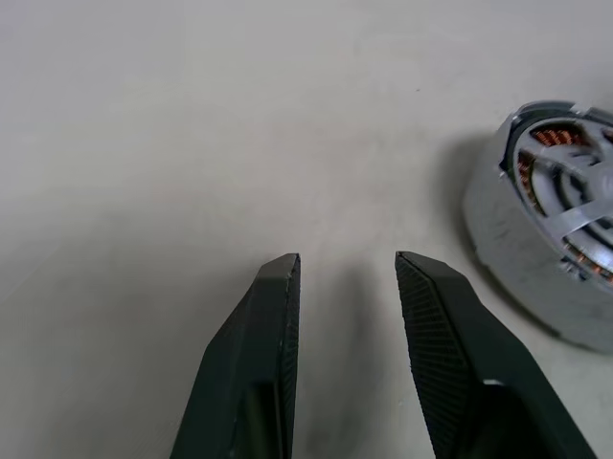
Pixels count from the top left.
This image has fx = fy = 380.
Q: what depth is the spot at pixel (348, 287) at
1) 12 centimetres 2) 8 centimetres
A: 1
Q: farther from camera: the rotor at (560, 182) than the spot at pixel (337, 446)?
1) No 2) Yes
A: 2
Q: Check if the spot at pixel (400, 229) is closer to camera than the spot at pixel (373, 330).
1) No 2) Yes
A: 1
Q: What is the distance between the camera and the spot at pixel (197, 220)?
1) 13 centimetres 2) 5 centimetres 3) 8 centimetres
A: 1
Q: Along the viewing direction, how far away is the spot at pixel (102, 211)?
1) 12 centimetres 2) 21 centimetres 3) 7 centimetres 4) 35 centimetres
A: 1
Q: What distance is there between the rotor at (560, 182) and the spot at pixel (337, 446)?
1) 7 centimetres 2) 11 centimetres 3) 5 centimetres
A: 2
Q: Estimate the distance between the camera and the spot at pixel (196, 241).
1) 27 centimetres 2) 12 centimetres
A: 2
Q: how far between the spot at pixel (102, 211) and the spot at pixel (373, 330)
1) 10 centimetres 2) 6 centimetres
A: 1
